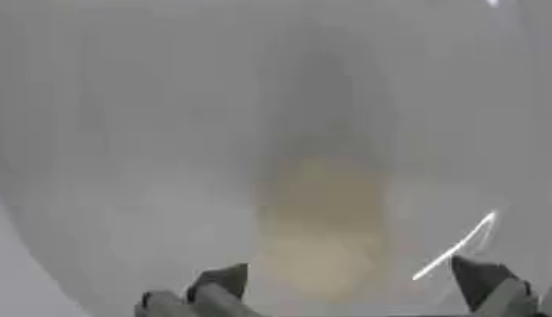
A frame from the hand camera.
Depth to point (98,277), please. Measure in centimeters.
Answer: about 28.2 cm
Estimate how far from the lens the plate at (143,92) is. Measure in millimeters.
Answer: about 280 mm
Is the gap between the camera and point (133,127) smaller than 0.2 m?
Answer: no
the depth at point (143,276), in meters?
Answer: about 0.289 m
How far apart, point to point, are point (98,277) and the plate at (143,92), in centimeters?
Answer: about 10.2 cm
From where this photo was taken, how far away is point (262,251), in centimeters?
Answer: about 30.5 cm
